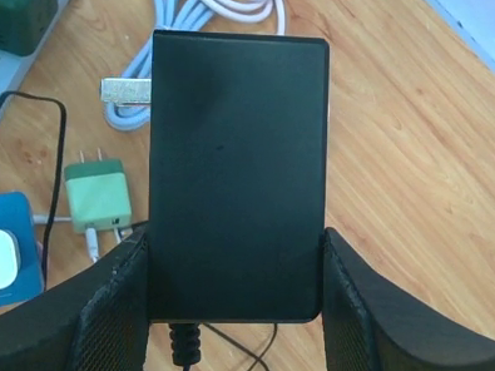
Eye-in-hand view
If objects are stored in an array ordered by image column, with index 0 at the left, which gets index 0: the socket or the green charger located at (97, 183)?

The socket.

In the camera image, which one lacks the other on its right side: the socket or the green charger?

The green charger.

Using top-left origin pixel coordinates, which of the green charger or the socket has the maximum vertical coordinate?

The green charger.

